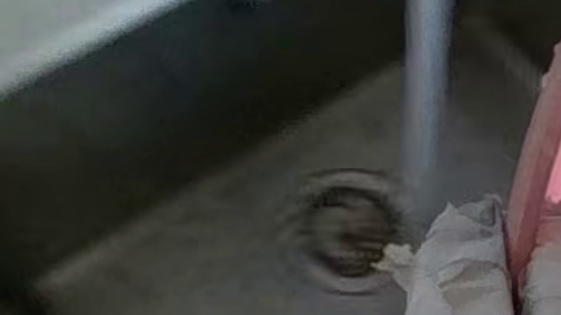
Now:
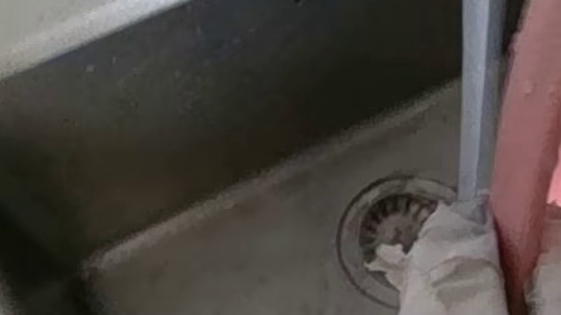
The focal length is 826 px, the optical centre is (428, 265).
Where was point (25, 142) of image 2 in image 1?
out of view
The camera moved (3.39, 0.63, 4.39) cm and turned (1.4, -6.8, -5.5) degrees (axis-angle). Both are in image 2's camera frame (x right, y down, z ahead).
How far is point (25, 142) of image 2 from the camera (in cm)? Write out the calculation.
In image 1: out of view, so can't triangulate
Depth: about 48.6 cm
